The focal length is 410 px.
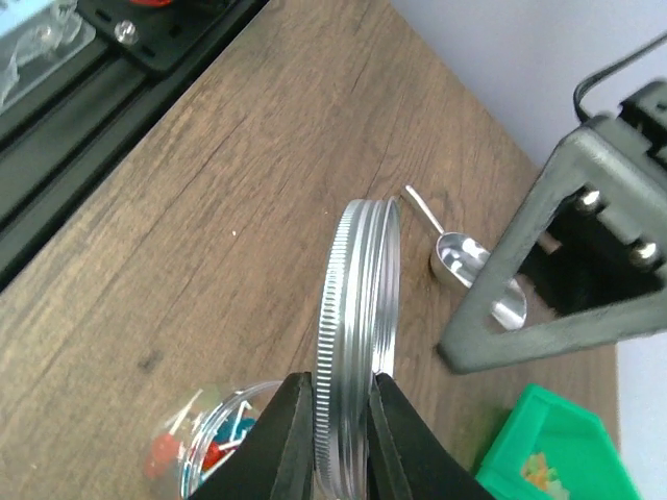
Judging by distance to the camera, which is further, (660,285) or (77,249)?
(77,249)

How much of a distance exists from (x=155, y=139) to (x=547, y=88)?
58.7 centimetres

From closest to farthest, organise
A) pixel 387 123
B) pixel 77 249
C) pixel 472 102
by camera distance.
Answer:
pixel 77 249 → pixel 387 123 → pixel 472 102

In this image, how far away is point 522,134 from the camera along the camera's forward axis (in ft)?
2.280

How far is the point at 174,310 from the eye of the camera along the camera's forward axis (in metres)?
0.271

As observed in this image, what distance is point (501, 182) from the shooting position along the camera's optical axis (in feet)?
1.892

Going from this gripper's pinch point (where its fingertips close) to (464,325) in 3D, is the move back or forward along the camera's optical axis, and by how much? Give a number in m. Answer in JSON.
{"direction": "forward", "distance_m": 0.035}

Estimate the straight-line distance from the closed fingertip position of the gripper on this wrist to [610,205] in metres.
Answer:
0.103

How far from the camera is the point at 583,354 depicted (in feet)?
1.892

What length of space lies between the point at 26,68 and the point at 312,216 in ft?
0.733

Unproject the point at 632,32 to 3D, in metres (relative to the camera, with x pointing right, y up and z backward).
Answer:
(0.394, 0.285, -0.529)

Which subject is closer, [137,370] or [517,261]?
[517,261]

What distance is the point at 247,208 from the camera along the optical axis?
1.068 feet

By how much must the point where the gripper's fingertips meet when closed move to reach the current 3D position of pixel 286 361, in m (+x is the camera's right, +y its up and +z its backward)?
(-0.036, -0.050, -0.212)

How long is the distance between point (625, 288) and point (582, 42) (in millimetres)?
538

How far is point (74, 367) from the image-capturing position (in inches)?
9.08

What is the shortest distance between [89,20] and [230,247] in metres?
0.188

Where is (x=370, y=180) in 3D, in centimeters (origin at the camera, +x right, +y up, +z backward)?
(4.0, 7.1, -41.9)

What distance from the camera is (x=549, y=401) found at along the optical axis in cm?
41.4

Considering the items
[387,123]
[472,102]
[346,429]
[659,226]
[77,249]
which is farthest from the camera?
[472,102]

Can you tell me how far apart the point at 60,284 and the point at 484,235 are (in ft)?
1.470

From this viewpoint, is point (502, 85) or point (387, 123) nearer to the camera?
point (387, 123)

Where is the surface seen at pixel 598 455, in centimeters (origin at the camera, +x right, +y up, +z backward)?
(26.8, -20.6, -40.3)

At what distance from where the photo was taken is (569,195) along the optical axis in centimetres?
12.6

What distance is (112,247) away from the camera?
0.853 feet

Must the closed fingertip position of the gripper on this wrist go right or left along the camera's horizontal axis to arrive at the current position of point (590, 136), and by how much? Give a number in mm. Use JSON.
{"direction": "right", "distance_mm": 78}

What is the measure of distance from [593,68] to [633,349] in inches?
17.51
